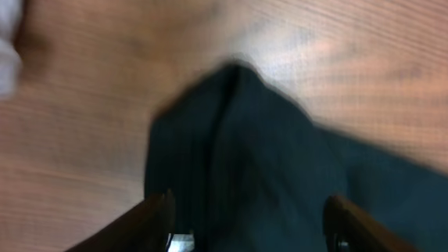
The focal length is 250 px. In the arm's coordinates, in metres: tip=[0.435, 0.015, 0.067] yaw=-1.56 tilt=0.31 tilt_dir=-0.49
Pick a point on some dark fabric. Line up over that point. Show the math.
Dark fabric: pixel (252, 166)
Going straight down, the gripper lands at: (232, 145)
Offset right in the picture ≈ 0.013 m
Offset up in the picture ≈ -0.015 m
Picture right, in the arm's axes = (cos(yaw), sin(yaw)) = (cos(-1.56), sin(-1.56)) = (0.011, -1.000)
Picture up, in the arm's axes = (-sin(yaw), cos(yaw)) = (1.000, 0.011)
Move = offset right * picture right + offset up * picture up = 0.013 * (0.011, -1.000) + (-0.015) * (1.000, 0.011) = (-0.015, -0.013) m
New position = tip + move = (0.435, 0.015) + (-0.015, -0.013) = (0.420, 0.002) m
Distance to move = sqrt((-0.015)^2 + (-0.013)^2) = 0.01985 m
Lined up before moving (within 0.02 m)? 0.01985 < 0.02, so yes
